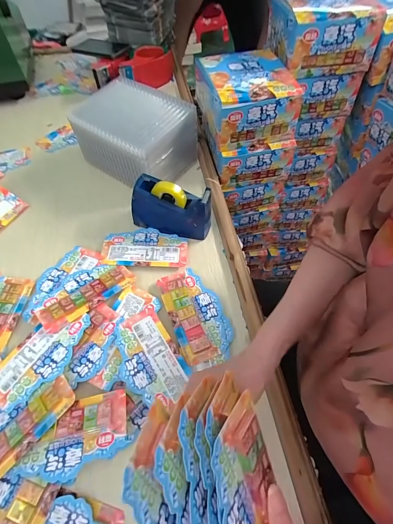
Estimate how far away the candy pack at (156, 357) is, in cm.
39.2
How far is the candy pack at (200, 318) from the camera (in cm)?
43.1
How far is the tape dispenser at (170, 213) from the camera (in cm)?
49.5
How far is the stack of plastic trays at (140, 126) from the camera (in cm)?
57.5
